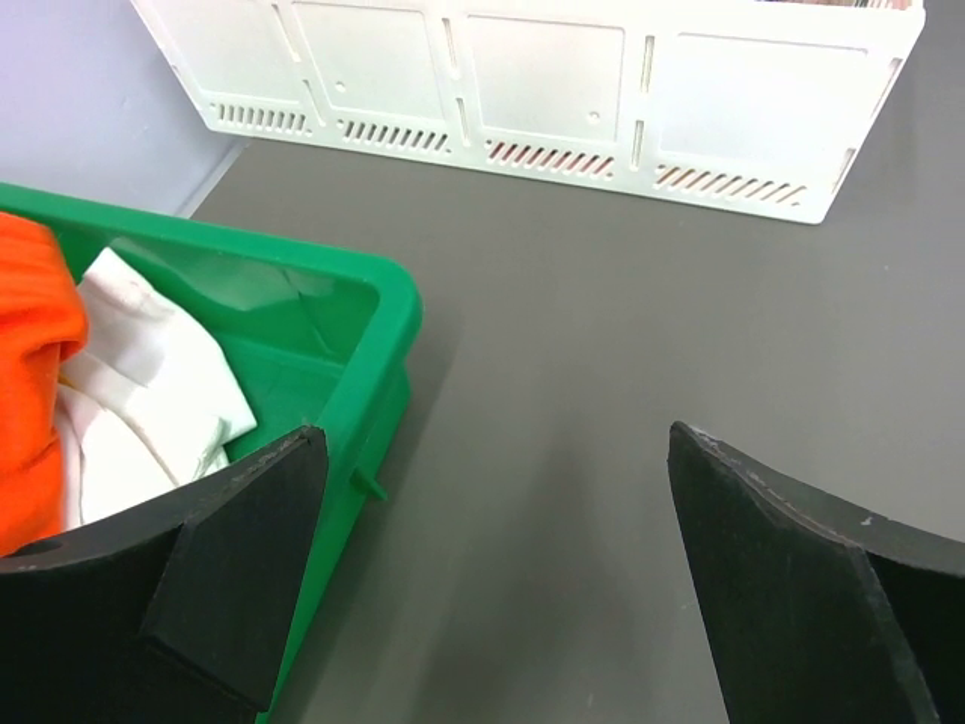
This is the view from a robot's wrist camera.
How far from the tips of my gripper is the green plastic crate at (317, 323) in inches?
=> About 4.0 inches.
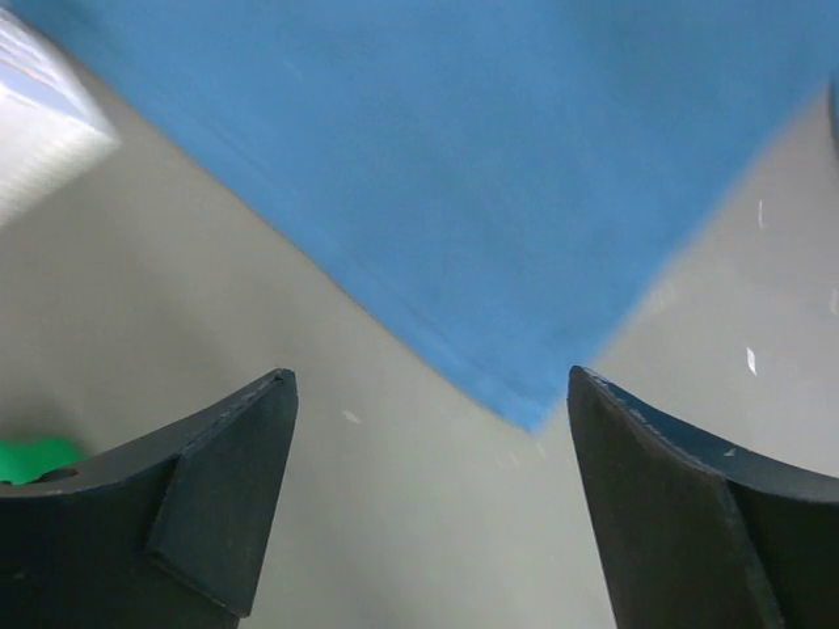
How far from the tips of my gripper is the blue cloth at (490, 167) in inches?
=> About 7.5 inches.
